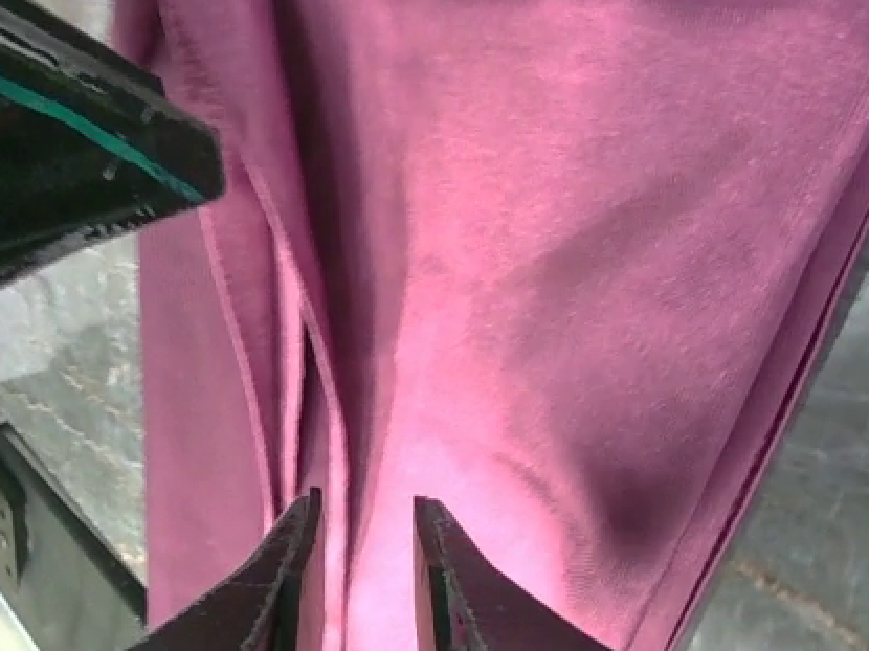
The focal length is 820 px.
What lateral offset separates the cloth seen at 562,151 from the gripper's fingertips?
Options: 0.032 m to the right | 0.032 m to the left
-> 0.032 m to the right
